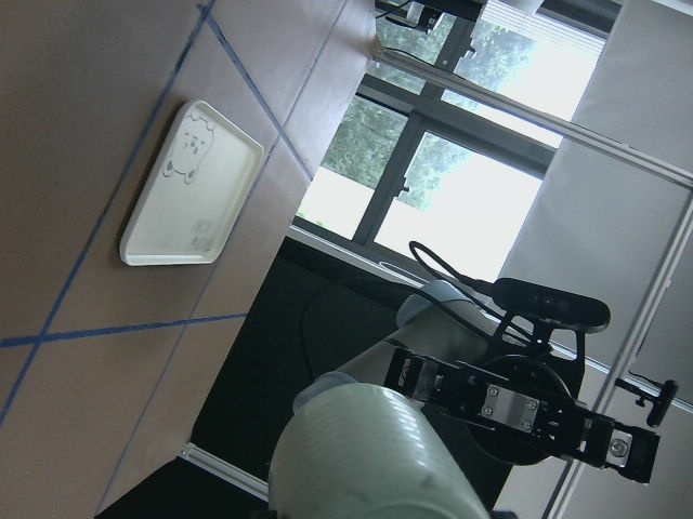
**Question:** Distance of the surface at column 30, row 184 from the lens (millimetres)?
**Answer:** roughly 424 millimetres

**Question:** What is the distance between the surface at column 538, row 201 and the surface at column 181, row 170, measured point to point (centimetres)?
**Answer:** roughly 215 centimetres

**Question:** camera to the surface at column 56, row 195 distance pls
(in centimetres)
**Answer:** roughly 46 centimetres

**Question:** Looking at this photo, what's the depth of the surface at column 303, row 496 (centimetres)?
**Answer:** roughly 14 centimetres

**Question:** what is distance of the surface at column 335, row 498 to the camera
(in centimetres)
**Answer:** roughly 13 centimetres

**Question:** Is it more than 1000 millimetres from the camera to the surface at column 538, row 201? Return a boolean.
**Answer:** true

